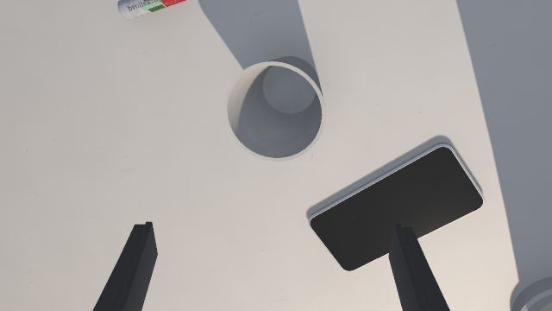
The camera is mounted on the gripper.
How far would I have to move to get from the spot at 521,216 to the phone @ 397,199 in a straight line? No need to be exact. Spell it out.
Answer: Twelve centimetres
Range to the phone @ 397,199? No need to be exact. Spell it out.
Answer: Forty-five centimetres
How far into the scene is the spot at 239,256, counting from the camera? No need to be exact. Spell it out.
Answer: Fifty-two centimetres
